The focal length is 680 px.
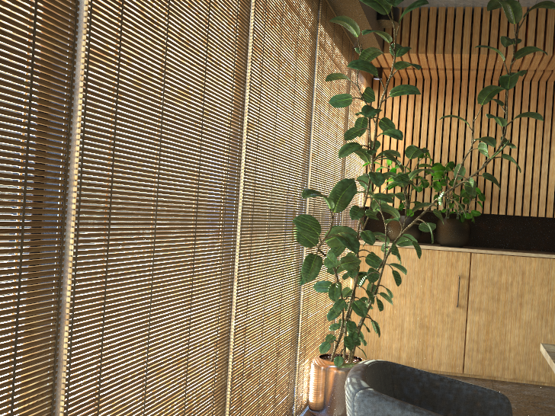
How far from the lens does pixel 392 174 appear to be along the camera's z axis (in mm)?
5757

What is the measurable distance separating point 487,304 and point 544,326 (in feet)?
1.87

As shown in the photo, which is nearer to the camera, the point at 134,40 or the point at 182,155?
the point at 134,40

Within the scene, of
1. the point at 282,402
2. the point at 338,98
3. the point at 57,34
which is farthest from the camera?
the point at 338,98

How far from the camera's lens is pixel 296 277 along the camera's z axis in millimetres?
4556

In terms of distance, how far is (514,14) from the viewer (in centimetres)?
454

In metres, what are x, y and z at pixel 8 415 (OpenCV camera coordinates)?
(-0.66, 0.51, 1.70)

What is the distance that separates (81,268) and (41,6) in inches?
28.5

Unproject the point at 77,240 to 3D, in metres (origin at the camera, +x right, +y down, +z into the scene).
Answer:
(-0.57, 0.09, 1.95)

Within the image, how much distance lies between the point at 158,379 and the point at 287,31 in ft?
7.42

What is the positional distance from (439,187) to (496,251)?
2.96 ft

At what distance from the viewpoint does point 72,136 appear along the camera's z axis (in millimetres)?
1945

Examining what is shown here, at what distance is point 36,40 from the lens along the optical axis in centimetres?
173

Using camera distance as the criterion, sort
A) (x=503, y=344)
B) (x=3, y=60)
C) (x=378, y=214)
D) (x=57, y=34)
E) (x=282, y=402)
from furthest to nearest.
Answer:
1. (x=378, y=214)
2. (x=503, y=344)
3. (x=282, y=402)
4. (x=57, y=34)
5. (x=3, y=60)

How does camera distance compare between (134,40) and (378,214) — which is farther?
(378,214)

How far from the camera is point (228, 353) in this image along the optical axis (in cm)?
328

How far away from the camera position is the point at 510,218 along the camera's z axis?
725cm

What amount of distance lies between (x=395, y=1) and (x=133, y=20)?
2.12 m

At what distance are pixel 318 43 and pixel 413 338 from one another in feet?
10.8

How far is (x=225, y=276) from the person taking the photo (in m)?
3.18

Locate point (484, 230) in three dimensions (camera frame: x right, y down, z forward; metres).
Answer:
(2.27, 0.25, 7.31)

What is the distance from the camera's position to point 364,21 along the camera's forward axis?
537 centimetres

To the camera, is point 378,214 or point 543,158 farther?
point 378,214
